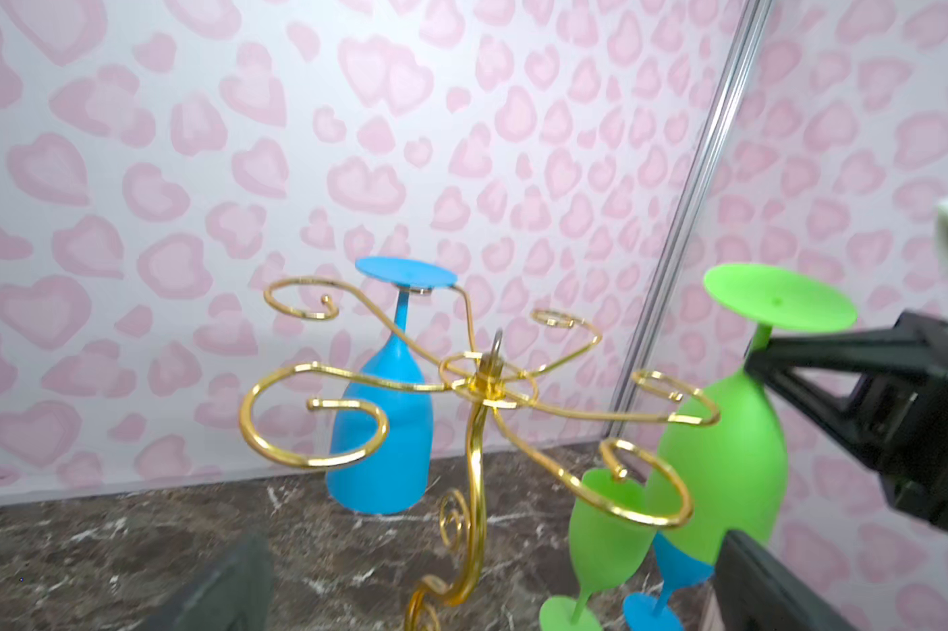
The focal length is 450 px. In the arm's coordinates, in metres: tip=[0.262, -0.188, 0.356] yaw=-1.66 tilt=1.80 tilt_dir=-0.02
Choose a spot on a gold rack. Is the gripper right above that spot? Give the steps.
Gold rack: pixel (499, 387)
Spot straight below the gripper: below the picture
Offset right in the picture ~ 0.017 m
Offset up in the picture ~ 0.159 m
Picture right, in the arm's axes = (cos(yaw), sin(yaw)) = (cos(-1.66), sin(-1.66)) = (-0.089, -0.996)
Picture up, in the arm's axes = (-sin(yaw), cos(yaw)) = (0.996, -0.089)
Move = offset right * picture right + offset up * picture up = 0.017 * (-0.089, -0.996) + 0.159 * (0.996, -0.089) = (0.157, -0.031) m
Target = tip + move = (0.262, -0.188) + (0.157, -0.031) = (0.419, -0.219) m
Length of the move = sqrt(0.157**2 + (-0.031)**2) = 0.160 m
Lined up (within 0.02 m)? 0.160 >= 0.02, so no
